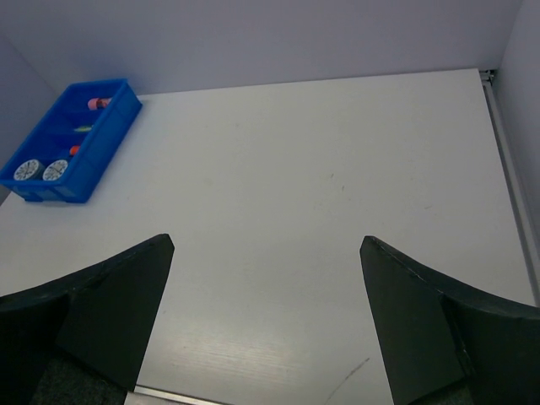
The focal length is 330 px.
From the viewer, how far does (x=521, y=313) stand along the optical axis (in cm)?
6.5

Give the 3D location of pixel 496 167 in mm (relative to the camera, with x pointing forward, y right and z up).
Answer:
(566, 378, 56)

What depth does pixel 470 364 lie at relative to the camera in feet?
0.219

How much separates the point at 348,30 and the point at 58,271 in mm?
770

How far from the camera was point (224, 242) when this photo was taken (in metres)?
0.603

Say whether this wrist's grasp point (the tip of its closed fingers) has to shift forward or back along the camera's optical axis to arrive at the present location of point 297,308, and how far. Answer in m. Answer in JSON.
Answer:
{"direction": "forward", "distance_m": 0.357}

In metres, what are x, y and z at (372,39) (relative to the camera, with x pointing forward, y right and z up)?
(0.705, 0.204, 0.345)

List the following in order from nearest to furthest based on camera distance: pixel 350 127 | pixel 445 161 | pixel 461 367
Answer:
pixel 461 367 → pixel 445 161 → pixel 350 127

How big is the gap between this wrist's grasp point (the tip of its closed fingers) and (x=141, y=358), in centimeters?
6.5

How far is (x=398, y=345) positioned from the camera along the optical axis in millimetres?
104

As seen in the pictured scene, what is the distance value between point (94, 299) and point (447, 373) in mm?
91

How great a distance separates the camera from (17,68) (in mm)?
896

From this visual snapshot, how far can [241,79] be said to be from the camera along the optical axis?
0.851 m

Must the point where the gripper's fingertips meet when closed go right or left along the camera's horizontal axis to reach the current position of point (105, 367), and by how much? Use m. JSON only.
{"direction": "left", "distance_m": 0.044}

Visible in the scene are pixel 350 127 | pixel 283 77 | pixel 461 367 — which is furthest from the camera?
pixel 283 77

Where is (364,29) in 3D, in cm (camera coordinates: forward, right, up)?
(69.0, 18.4, 35.8)

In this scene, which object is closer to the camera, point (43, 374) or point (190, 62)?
point (43, 374)

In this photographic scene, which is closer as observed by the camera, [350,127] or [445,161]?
[445,161]

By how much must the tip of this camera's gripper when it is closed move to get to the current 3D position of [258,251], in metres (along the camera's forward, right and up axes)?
(0.429, -0.027, -0.069)

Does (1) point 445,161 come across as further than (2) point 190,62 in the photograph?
No

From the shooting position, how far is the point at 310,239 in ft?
1.867

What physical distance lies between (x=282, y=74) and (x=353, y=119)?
0.760ft

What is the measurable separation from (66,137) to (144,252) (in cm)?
88.8

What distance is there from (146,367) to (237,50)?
2.238 ft

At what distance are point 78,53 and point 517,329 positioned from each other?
3.539 feet

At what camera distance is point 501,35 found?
65.1 cm

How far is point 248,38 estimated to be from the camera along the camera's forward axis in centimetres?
75.3
